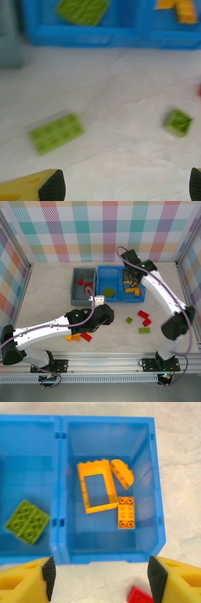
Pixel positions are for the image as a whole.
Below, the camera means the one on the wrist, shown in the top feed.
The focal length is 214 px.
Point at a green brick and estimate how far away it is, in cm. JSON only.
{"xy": [56, 131], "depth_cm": 27.1}
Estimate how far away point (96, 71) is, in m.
0.333
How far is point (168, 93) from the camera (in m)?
0.356
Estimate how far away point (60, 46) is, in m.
0.306
